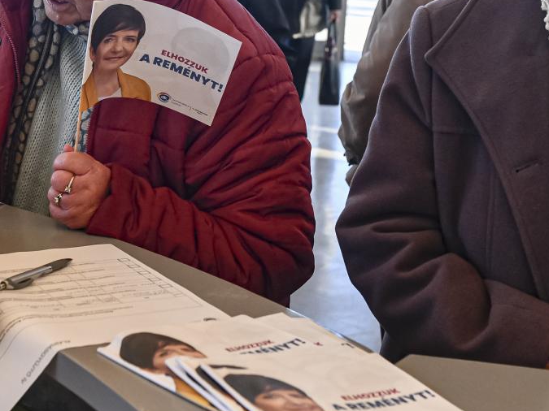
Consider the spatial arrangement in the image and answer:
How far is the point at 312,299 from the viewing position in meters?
4.48

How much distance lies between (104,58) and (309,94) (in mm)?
7093

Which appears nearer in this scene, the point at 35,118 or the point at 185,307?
the point at 185,307

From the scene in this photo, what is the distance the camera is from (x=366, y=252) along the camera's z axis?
5.82 feet

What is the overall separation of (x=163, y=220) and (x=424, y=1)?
1.34 meters

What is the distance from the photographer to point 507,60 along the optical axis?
1.74 m

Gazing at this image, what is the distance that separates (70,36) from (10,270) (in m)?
0.68

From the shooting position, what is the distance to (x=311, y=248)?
6.30 feet

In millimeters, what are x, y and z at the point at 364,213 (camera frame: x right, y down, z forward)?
(143, 11, 1792)

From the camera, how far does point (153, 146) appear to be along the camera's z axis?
6.06 ft

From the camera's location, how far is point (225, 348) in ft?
3.99

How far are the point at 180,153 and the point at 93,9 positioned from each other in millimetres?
288

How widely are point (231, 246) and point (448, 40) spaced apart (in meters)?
0.48

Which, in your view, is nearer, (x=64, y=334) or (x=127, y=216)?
(x=64, y=334)

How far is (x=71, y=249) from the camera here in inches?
63.3

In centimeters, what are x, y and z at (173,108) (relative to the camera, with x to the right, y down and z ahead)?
(-16, -16, 175)

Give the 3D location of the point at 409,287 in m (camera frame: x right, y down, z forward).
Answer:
(0.20, 0.12, 1.72)

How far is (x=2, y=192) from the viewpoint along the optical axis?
6.74ft

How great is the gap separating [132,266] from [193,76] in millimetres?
366

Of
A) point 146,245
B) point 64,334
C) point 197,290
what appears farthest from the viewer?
point 146,245

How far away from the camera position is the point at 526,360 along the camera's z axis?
162cm

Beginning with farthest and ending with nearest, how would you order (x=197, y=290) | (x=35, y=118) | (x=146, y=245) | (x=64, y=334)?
(x=35, y=118), (x=146, y=245), (x=197, y=290), (x=64, y=334)
